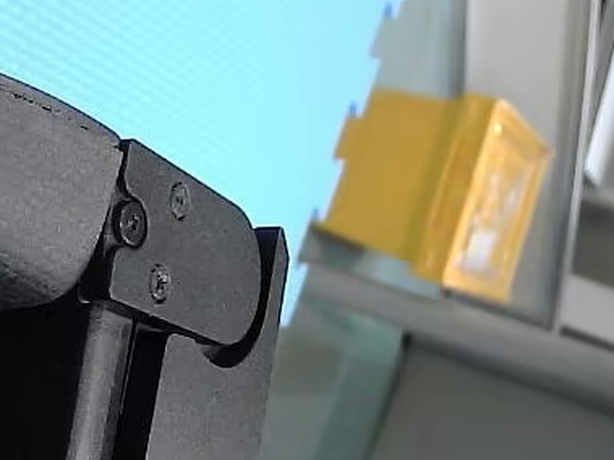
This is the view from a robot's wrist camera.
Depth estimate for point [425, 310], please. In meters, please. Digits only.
1.42
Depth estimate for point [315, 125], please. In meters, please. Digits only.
0.48
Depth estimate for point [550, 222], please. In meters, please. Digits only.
1.83
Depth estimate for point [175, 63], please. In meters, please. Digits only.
0.39
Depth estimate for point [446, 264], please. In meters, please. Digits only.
1.38
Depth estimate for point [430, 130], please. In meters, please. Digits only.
1.41
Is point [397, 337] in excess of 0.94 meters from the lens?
Yes
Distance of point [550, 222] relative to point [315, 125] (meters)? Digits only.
1.40
